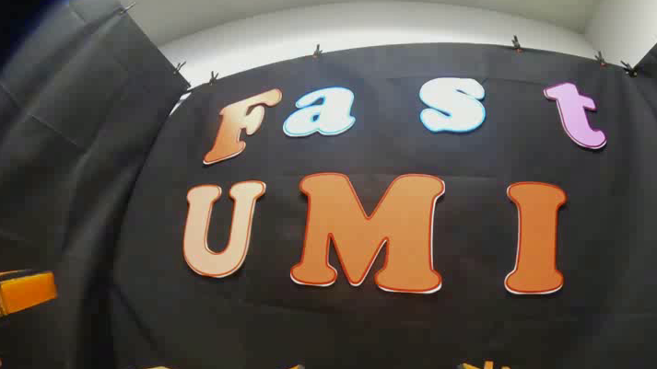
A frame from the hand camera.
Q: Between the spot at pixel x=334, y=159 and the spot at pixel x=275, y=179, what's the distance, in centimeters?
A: The distance is about 17.7 centimeters.
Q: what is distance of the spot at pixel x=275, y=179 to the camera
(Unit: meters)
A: 0.827 meters or so.
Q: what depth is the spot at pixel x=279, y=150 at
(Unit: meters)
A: 0.881 meters.
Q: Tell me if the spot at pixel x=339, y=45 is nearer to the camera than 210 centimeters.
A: Yes
